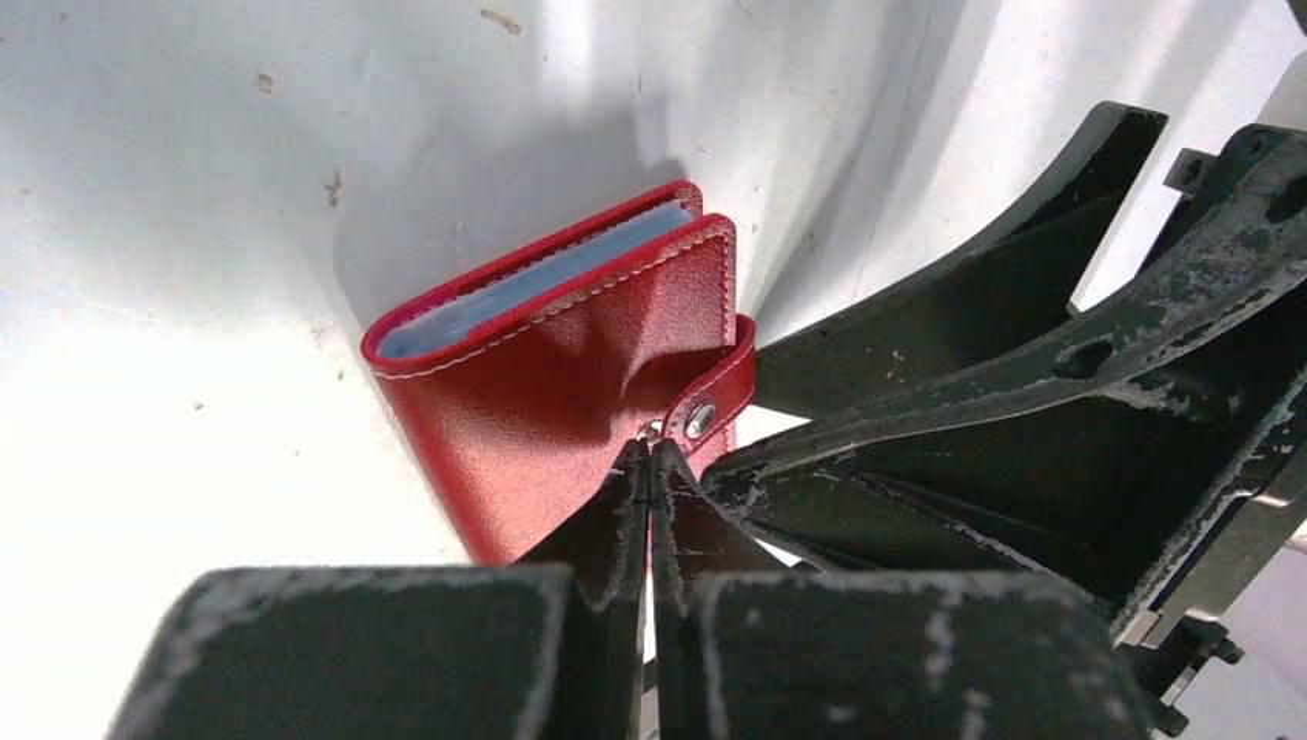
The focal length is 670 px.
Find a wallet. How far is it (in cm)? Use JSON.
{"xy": [574, 350], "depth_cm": 13.2}
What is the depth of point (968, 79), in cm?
19.5
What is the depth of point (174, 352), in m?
0.101
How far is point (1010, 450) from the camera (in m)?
0.125
